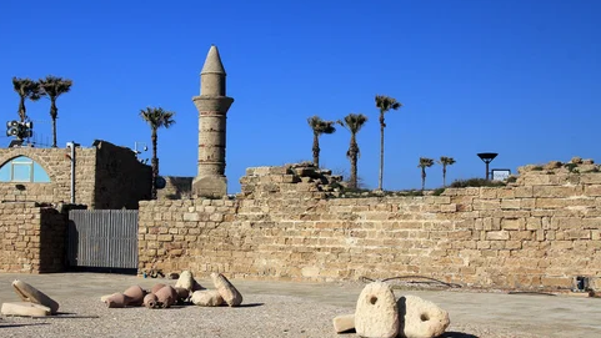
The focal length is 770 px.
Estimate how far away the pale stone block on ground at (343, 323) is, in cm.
850.0
